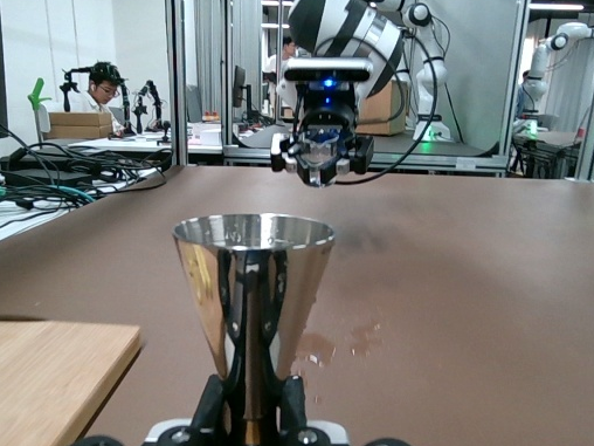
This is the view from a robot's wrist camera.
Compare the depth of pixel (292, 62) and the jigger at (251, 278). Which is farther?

That would be pixel (292, 62).

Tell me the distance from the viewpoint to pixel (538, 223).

Roughly 819 mm.

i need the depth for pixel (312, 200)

Around 941 mm.

